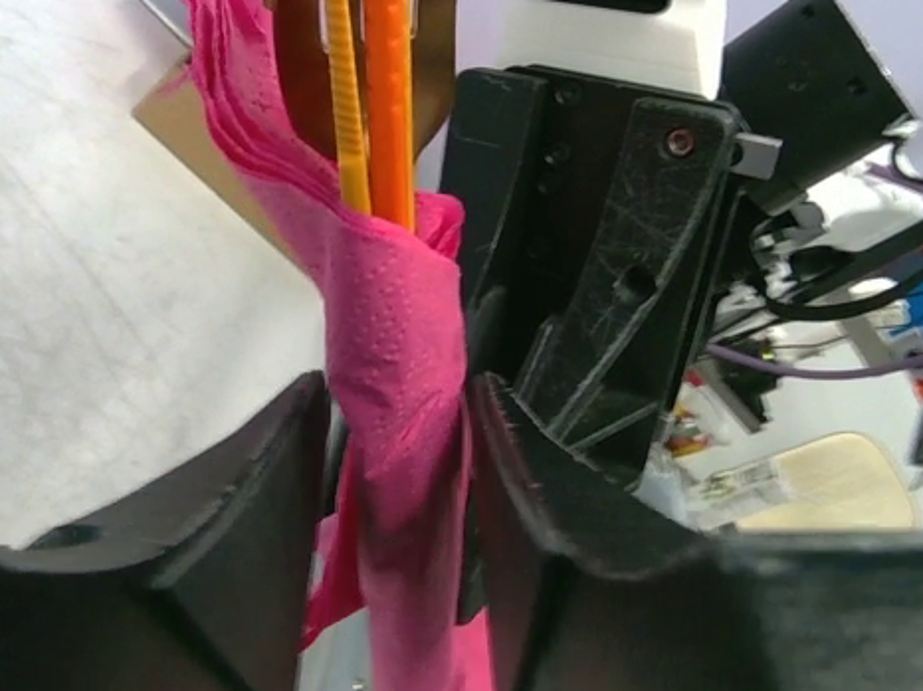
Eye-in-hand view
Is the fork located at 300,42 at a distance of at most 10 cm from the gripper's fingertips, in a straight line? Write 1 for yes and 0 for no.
1

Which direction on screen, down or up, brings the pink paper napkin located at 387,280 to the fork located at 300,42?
up

